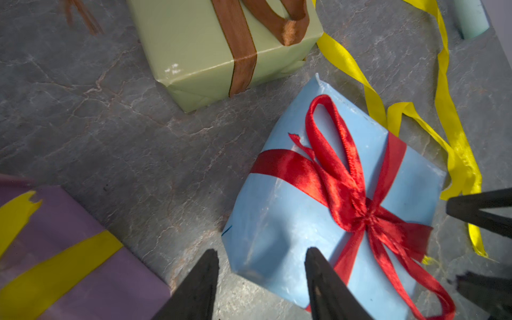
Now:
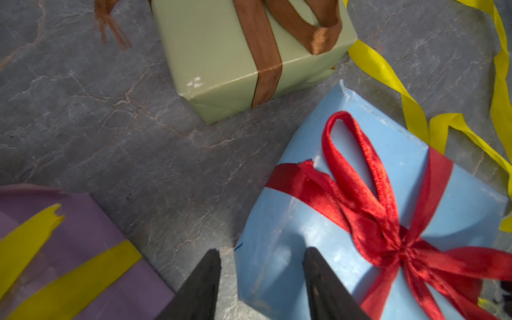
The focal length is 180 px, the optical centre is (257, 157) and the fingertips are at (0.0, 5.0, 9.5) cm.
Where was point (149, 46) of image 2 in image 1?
[119, 32]
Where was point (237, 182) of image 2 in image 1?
[217, 168]
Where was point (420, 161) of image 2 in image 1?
[381, 144]
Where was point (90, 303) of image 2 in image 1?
[73, 287]
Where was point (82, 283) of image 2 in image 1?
[64, 268]
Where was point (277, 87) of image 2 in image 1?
[253, 76]
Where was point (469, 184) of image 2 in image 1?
[418, 162]
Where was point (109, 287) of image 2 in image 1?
[92, 272]
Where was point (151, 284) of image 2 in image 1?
[135, 271]
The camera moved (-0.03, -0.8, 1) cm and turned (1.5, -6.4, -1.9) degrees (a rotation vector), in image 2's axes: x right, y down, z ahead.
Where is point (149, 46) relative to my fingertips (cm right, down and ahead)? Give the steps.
Match in image 1: (119, 32)
Lens distortion: small
With the camera's turn undone = (119, 32) rotated by (-1.5, 6.4, 1.9) degrees = (154, 44)
Disparity in x = 154 - 149 = 5 px, too small to triangulate
Depth: about 17.6 cm
Right of the camera: about -10.7 cm
Down from the camera: about -10.3 cm
From the fingertips = (right, down, depth) - fingertips = (-10.7, -10.3, 17.6) - (0.0, 5.0, 9.5) = (-10.7, -15.3, 8.1) cm
Is that point where the fingertips would close? no
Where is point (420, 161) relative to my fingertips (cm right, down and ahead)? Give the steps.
Match in image 1: (381, 144)
Lens distortion: small
With the camera's turn undone = (381, 144) rotated by (-1.5, 6.4, 1.9) degrees = (413, 153)
Disparity in y = 153 - 161 = -8 px, too small to triangulate
Depth: about 10.3 cm
Right of the camera = (x - centre x) * depth / focal length = (420 - 257) * 10.3 / 180 = 9.3 cm
Down from the camera = (y - centre y) * depth / focal length = (161 - 157) * 10.3 / 180 = 0.2 cm
From the fingertips = (right, down, depth) - fingertips = (9.3, 0.2, 10.3) - (0.0, 5.0, 9.5) = (9.3, -4.8, 0.8) cm
Is that point where the fingertips would close? no
